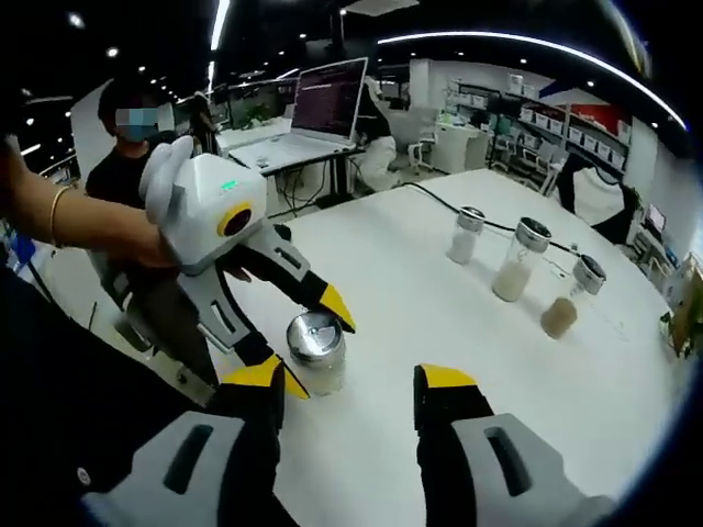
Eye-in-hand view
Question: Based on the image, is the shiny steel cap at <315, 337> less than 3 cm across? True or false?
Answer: false

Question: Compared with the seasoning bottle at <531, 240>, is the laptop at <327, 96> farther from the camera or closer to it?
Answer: farther

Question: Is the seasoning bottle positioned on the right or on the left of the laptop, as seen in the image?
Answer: right

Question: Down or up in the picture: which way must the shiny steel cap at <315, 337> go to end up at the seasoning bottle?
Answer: up

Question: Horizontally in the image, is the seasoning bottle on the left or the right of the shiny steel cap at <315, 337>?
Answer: right

